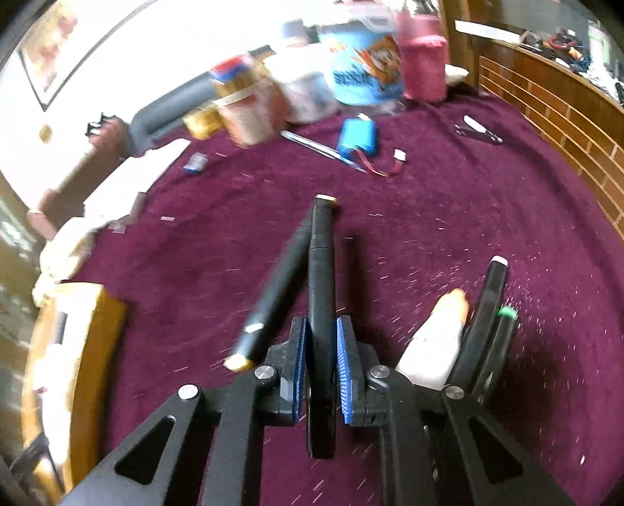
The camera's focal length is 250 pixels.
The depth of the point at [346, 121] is 29.5 cm.
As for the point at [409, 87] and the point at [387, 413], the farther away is the point at [409, 87].
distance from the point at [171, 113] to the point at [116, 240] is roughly 127.6 cm
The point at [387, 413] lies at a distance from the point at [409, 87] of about 37.5 cm.
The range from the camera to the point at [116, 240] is 30.3 cm.
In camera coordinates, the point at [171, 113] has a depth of 113.1 cm.
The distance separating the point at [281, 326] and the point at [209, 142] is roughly 38.2 cm.
